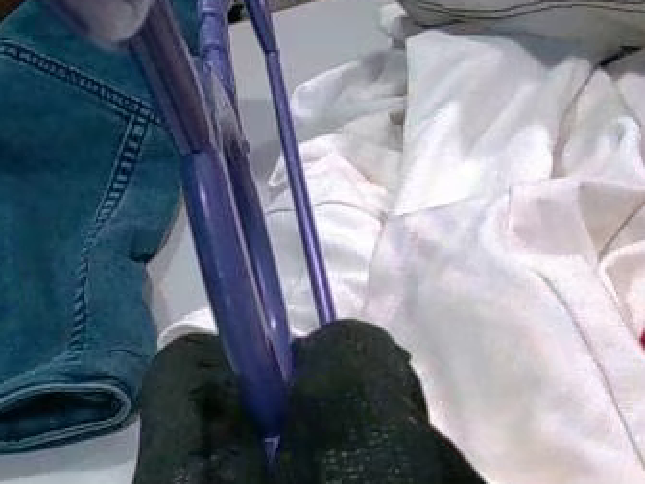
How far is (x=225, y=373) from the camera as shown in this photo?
0.274 ft

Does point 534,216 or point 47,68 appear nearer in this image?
point 534,216

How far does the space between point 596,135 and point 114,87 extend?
231 mm

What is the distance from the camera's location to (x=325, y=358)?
0.079 meters

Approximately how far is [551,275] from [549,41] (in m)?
0.131

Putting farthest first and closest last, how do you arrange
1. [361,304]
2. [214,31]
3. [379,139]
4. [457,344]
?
1. [379,139]
2. [361,304]
3. [457,344]
4. [214,31]

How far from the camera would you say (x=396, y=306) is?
8.81 inches

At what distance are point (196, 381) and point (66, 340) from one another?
22.5cm

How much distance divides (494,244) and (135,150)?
0.750 ft

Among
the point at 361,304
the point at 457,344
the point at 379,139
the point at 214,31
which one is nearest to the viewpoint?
the point at 214,31

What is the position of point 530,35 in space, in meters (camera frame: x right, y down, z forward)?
(0.075, -0.075, 0.303)

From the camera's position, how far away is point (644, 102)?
271mm

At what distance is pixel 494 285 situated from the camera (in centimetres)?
20.1

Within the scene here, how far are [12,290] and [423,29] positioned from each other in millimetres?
202

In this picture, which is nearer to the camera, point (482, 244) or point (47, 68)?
point (482, 244)

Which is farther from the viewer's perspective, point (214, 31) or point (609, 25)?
point (609, 25)

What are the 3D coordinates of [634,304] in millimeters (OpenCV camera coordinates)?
(78, 16, 204)

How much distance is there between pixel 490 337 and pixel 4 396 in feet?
0.528

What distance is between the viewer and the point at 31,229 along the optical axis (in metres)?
0.332

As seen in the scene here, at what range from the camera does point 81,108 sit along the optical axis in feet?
1.220

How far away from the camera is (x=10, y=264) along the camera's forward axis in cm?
31.7

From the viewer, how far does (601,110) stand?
26.9 centimetres

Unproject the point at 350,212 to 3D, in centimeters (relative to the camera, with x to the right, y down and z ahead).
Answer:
(0.9, -1.1, 29.4)
